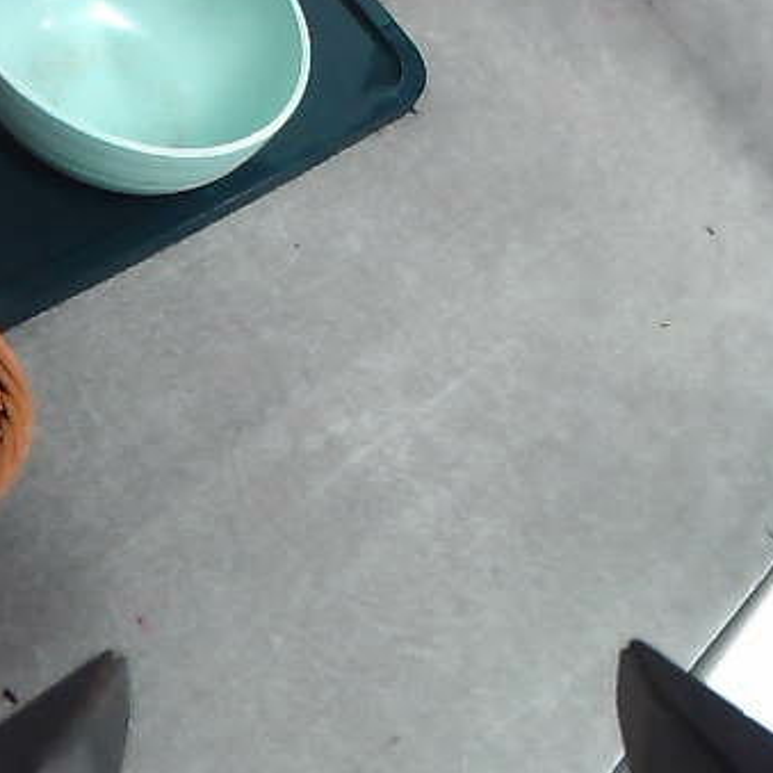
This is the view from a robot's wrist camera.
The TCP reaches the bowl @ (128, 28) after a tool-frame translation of 9.8 centimeters to the left, 7.5 centimeters up and 32.7 centimeters forward.
